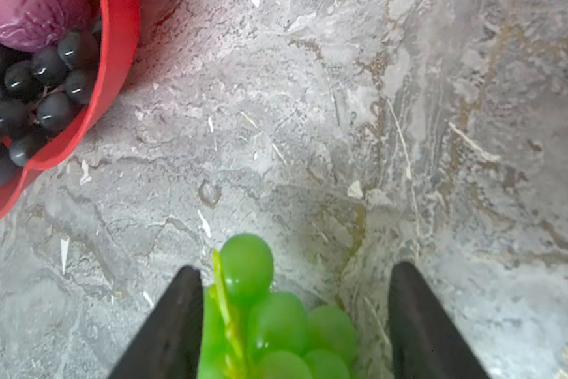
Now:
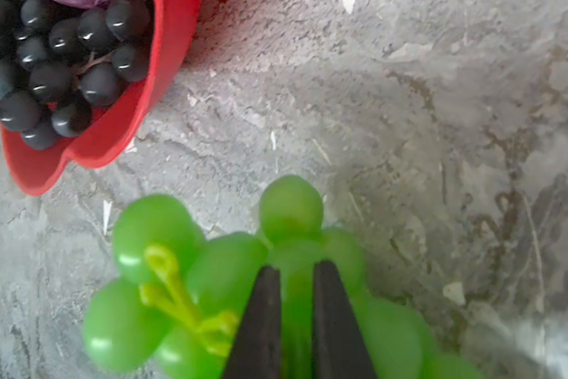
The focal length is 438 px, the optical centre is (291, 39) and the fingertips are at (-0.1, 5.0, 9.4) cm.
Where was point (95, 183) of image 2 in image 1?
[51, 226]
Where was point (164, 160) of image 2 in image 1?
[117, 177]
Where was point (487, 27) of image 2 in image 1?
out of view
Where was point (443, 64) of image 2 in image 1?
[324, 23]
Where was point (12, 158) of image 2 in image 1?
out of view
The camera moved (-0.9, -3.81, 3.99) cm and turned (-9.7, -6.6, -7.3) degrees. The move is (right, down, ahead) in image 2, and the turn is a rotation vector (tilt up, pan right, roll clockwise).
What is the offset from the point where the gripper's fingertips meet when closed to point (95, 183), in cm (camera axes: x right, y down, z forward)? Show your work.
In image 1: (51, 226)
Lens distortion: small
Corrected for the turn = (51, 226) rotated by (9.7, 6.6, 7.3) degrees = (108, 111)
Shift in y = 111 - 183 = -72 px
Pixels from centre = 111 - 39 = 72 px
Depth = (focal length * move down - pixels from centre * move ahead) / shift = (438 * (-3.81) - 72 * 3.99) / (-72) = (-1668.78 - 287.28) / (-72) = -1956.06 / (-72) = 27.2 cm
Right of the camera ~ -12.1 cm
Down from the camera ~ 8.4 cm
Offset = (right, down, depth) - fingertips = (-12.1, 8.4, 27.2) - (-0.1, 5.0, 9.4) = (-12.0, 3.4, 17.8) cm
Between the fingers? no
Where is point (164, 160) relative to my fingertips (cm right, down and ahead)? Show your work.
In image 1: (117, 177)
Lens distortion: small
Corrected for the turn = (117, 177) rotated by (9.7, 6.6, 7.3) degrees = (167, 77)
Shift in y = 77 - 160 = -83 px
Pixels from centre = 77 - 39 = 38 px
Depth = (focal length * move down - pixels from centre * move ahead) / shift = (438 * (-3.81) - 38 * 3.99) / (-83) = (-1668.78 - 151.62) / (-83) = -1820.4 / (-83) = 21.9 cm
Right of the camera ~ -6.4 cm
Down from the camera ~ 5.7 cm
Offset = (right, down, depth) - fingertips = (-6.4, 5.7, 21.9) - (-0.1, 5.0, 9.4) = (-6.3, 0.7, 12.5) cm
Between the fingers? no
